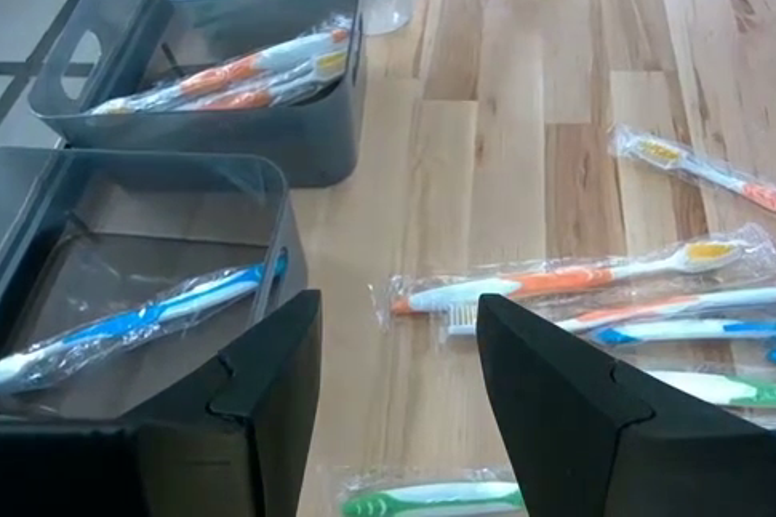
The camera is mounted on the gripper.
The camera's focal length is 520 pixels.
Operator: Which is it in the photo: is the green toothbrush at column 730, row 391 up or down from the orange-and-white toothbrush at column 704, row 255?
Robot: Down.
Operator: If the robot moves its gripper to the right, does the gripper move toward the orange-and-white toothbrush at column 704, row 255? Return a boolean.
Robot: True
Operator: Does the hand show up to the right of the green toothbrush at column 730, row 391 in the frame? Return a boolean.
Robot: False
